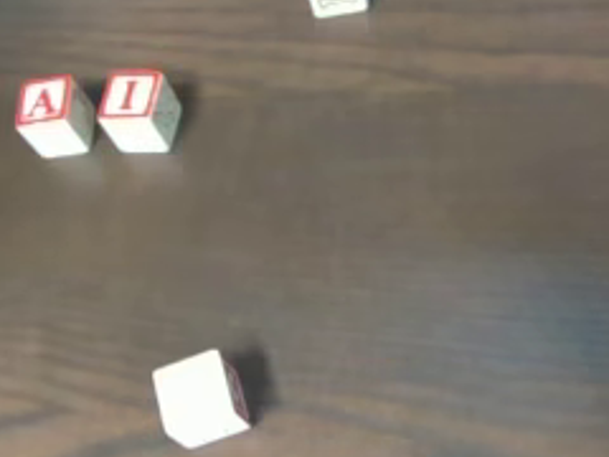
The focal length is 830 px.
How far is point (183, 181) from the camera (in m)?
0.428
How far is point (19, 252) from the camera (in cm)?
44.1
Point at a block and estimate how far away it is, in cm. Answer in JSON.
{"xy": [199, 387], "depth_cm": 34.8}
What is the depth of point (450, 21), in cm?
41.9
